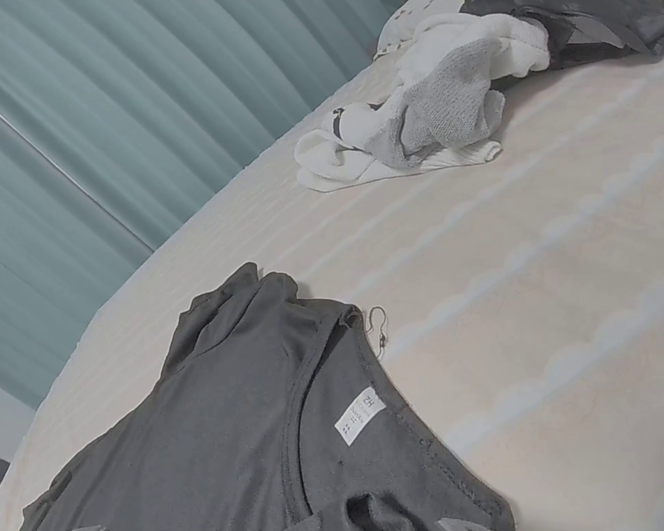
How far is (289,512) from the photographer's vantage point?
15.7cm

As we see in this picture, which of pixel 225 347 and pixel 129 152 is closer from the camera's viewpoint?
pixel 225 347

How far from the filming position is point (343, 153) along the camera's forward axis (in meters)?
0.471

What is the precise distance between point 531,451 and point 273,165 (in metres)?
0.897

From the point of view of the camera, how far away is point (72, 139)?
1.337m

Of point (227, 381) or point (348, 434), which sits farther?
point (227, 381)

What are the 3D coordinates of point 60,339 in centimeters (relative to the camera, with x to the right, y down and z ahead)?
(-162.6, 37.7, 170.8)

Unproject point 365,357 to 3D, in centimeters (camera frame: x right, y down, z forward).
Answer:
(2.3, 5.8, 22.4)

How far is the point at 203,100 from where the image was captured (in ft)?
4.713

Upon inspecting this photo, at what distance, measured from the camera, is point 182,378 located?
0.338 m

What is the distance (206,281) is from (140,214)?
125.3 centimetres

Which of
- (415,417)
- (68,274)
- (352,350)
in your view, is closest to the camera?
(415,417)

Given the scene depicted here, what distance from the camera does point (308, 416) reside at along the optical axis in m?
0.213

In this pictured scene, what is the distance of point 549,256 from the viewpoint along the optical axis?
7.86 inches

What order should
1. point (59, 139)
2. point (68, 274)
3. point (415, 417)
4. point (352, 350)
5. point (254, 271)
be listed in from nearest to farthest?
point (415, 417)
point (352, 350)
point (254, 271)
point (59, 139)
point (68, 274)

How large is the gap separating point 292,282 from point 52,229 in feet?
5.824

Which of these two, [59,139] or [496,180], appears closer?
[496,180]

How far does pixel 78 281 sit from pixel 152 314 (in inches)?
54.20

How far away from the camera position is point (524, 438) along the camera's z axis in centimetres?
13.4

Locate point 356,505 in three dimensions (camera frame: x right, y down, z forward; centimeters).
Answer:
(1.5, 10.8, 13.9)

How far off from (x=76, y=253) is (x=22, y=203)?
0.387m

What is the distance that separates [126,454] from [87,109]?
159.2cm

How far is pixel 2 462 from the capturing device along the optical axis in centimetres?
135.9
